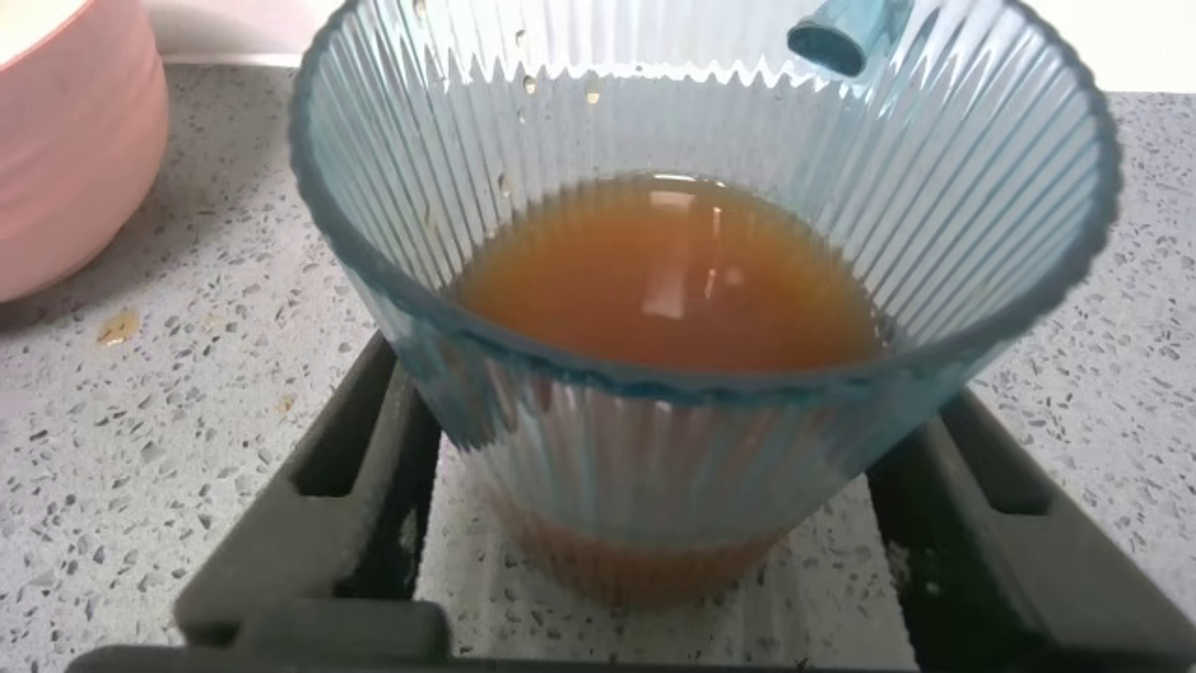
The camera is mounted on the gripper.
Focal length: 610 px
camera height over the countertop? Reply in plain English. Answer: The lens's height over the countertop is 0.143 m.
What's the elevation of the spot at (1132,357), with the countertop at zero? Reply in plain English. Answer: The spot at (1132,357) is 0.000 m above the countertop.
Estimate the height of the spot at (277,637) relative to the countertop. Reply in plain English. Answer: Measured up from the countertop, the spot at (277,637) is at 0.076 m.
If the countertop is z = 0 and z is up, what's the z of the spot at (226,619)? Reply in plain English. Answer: The spot at (226,619) is 0.074 m above the countertop.
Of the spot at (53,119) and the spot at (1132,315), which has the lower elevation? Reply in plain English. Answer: Of the spot at (53,119) and the spot at (1132,315), the spot at (1132,315) is lower.
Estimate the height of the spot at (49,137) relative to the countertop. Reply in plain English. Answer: The spot at (49,137) is 0.054 m above the countertop.
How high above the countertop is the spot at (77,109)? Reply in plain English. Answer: The spot at (77,109) is 0.056 m above the countertop.
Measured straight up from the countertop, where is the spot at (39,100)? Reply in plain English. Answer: Measured up from the countertop, the spot at (39,100) is at 0.062 m.
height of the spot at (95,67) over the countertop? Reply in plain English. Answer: The spot at (95,67) is 0.061 m above the countertop.
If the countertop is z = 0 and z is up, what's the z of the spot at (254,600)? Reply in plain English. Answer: The spot at (254,600) is 0.073 m above the countertop.
